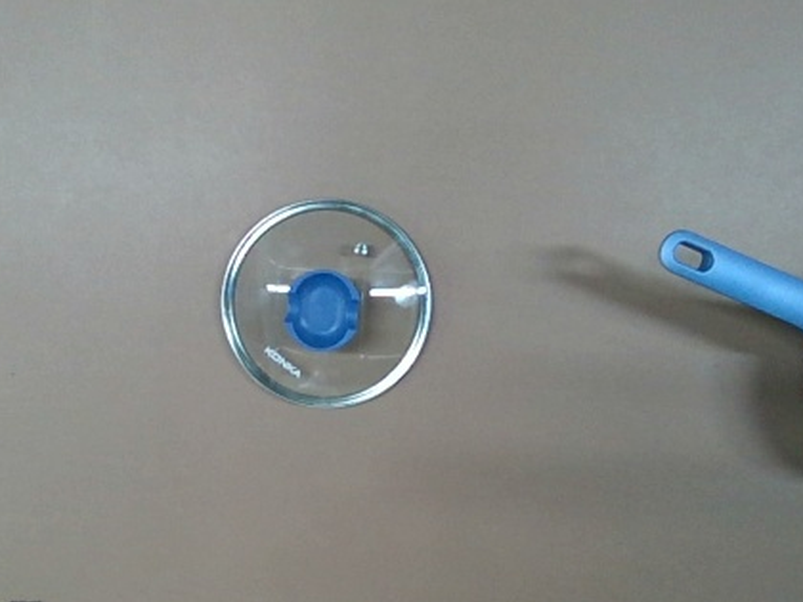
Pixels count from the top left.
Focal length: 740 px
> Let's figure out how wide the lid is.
~0.172 m
